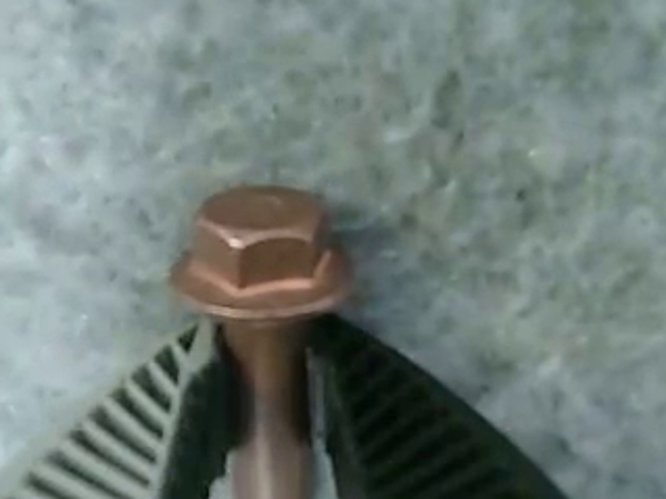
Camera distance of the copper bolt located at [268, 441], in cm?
About 11.8 cm.
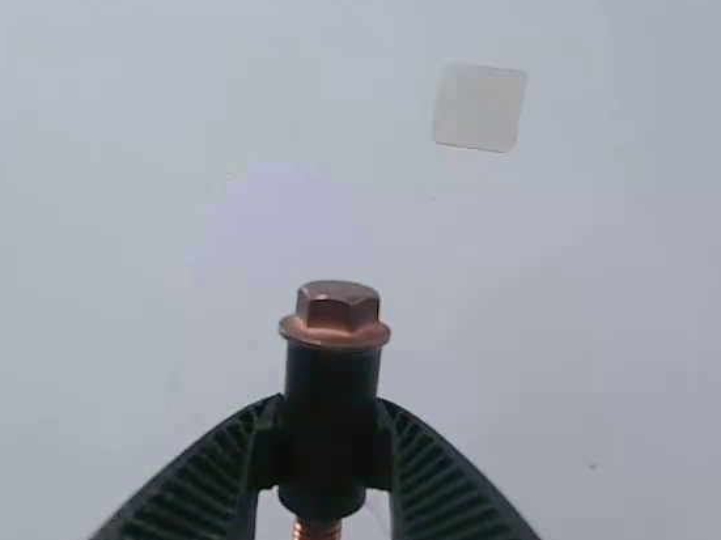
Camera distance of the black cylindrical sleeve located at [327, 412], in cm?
About 11.3 cm.
